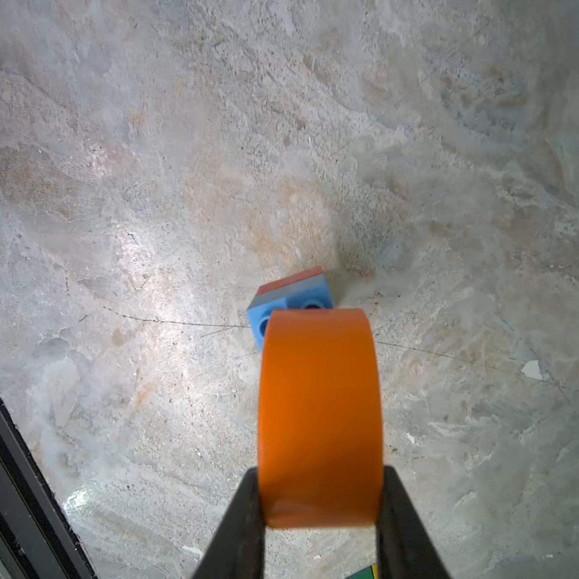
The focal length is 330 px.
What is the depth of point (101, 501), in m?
0.261
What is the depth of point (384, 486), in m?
0.083
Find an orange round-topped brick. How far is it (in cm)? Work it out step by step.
Location: (321, 439)
Edges: (258, 419), (381, 417)
Apparent size = sqrt((381 - 258)^2 + (419 - 417)^2) = 123 px
Actual size: about 3.0 cm
Depth = focal length * actual size / apparent size = 330 * 3.0 / 123 = 8.0 cm
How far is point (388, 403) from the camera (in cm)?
26.2
